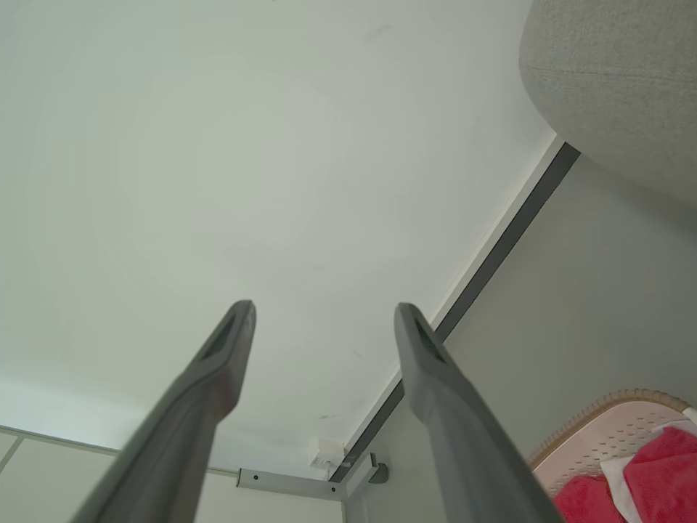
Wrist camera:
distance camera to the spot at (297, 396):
961 mm
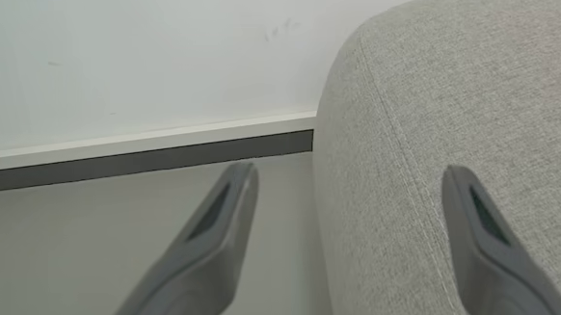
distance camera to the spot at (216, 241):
89 mm
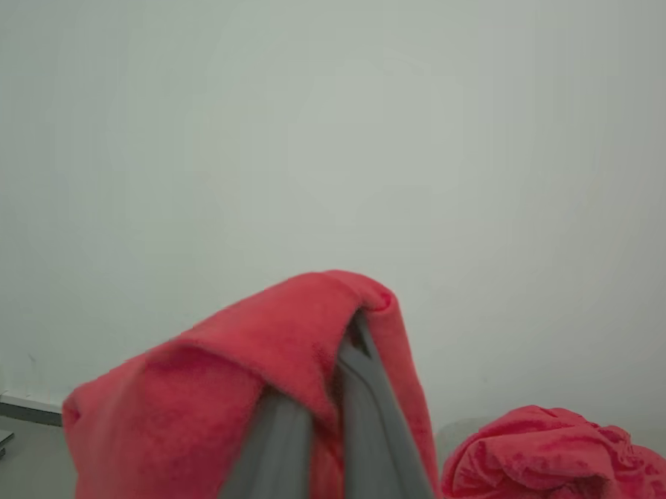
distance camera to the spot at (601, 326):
636 mm
